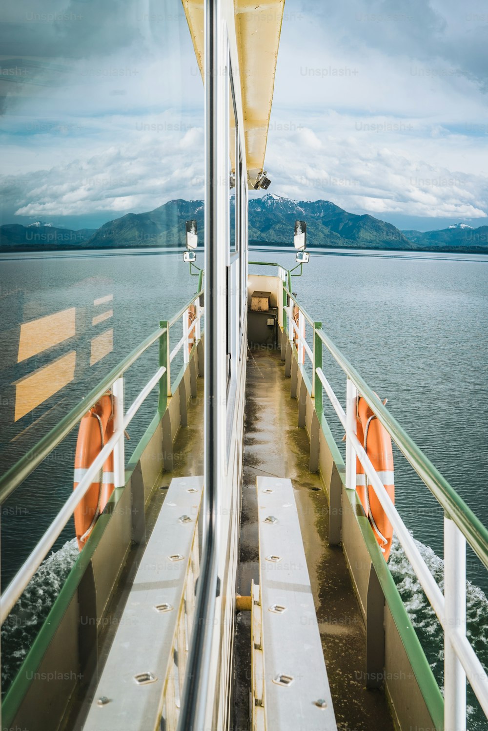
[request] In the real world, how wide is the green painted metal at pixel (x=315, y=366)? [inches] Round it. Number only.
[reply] 2
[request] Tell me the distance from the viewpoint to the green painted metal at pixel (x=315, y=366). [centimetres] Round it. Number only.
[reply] 449
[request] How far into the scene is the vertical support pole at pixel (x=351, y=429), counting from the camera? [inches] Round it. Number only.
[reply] 129
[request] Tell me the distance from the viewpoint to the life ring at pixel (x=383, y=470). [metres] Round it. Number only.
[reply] 3.39
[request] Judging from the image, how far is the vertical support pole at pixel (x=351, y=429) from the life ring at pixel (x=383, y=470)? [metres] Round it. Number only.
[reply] 0.28
